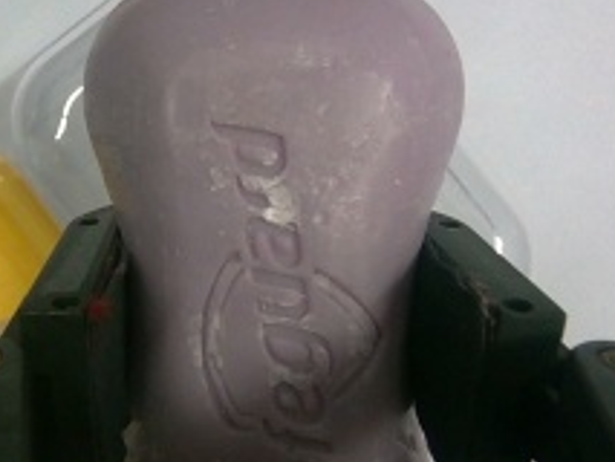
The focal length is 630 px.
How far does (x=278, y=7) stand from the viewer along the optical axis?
80mm

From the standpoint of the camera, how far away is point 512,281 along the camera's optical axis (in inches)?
3.25

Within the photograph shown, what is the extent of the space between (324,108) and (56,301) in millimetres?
40

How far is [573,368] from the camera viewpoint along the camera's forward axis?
75mm

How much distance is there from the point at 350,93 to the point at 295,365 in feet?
0.11

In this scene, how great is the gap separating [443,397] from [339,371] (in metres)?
0.01

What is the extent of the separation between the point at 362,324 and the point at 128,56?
0.150 ft

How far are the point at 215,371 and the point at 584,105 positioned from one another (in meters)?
0.17

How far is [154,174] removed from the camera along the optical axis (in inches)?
3.07

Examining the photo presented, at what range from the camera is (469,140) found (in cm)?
19.5

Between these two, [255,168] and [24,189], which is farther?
[24,189]

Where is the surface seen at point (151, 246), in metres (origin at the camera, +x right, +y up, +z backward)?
(-0.020, -0.002, -0.080)

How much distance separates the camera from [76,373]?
69mm

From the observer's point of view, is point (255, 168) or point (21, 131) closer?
point (255, 168)

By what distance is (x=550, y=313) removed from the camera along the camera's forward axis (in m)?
0.08

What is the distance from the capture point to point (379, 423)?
84 mm

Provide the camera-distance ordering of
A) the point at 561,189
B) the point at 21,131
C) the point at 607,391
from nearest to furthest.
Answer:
the point at 607,391
the point at 21,131
the point at 561,189

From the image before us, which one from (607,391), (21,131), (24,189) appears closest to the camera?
(607,391)

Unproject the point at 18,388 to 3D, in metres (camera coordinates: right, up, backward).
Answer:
(-0.030, -0.017, -0.062)

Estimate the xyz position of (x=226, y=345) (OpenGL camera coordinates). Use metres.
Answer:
(-0.010, -0.015, -0.079)

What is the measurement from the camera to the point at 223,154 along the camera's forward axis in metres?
0.08

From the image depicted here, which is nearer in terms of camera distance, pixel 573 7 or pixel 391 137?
pixel 391 137

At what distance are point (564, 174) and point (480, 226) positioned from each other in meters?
0.03
